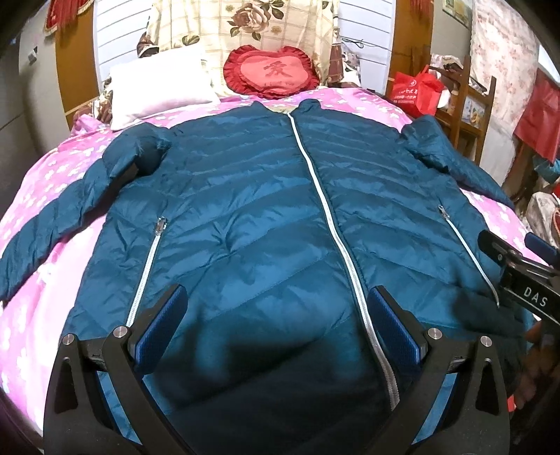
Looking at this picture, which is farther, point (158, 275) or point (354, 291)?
point (158, 275)

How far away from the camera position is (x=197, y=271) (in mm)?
172

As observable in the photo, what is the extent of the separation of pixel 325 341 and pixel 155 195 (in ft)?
0.796

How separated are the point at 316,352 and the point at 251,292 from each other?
64mm

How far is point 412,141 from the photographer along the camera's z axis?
1.173ft

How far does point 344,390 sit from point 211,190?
0.761ft

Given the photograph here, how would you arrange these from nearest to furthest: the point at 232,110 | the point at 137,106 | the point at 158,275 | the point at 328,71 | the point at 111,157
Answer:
the point at 158,275, the point at 111,157, the point at 232,110, the point at 137,106, the point at 328,71

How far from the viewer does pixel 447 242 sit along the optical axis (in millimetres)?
188

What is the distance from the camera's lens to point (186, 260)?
0.583 feet

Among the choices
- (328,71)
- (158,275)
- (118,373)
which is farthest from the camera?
(328,71)

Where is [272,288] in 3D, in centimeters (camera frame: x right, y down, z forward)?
(-0.4, 4.3, 15.4)

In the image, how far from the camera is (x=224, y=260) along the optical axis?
17.7 centimetres

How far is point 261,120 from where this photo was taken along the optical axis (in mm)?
417

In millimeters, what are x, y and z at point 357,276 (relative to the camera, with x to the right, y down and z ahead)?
(63, 37, 157)

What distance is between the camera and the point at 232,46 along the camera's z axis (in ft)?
2.400

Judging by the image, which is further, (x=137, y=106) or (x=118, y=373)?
(x=137, y=106)

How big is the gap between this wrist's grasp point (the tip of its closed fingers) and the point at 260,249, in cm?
5.6

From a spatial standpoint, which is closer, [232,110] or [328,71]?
[232,110]

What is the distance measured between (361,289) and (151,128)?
42.8 centimetres

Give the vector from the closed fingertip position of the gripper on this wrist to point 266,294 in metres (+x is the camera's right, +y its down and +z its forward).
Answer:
(-0.007, 0.012, 0.020)

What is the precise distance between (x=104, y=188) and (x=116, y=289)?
0.158m

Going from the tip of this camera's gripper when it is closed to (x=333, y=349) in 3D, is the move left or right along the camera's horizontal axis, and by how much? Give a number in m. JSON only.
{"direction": "right", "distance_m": 0.036}

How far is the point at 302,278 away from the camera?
0.158m

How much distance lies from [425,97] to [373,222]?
3.826ft

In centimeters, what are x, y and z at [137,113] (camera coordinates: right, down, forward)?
(-49.0, -40.8, 55.6)

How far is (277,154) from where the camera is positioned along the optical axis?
12.22 inches

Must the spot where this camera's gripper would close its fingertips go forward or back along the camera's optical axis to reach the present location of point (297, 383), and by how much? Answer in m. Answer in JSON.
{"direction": "back", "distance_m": 0.027}
